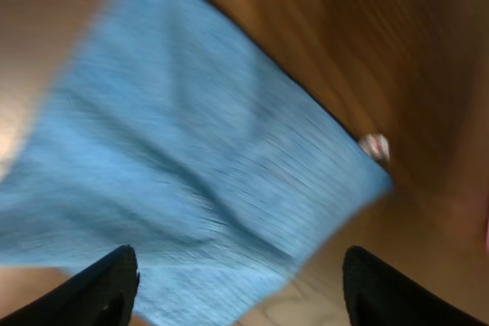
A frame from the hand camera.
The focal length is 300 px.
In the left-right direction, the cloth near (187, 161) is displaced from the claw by 4.3cm left.
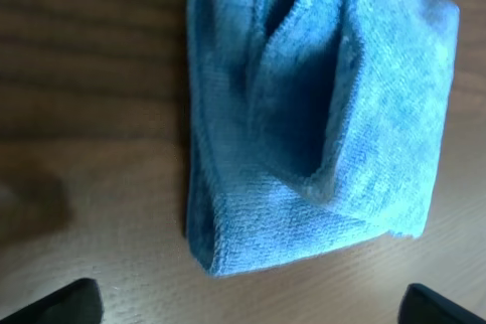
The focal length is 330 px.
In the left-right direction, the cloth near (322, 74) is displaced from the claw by 2.8cm right.
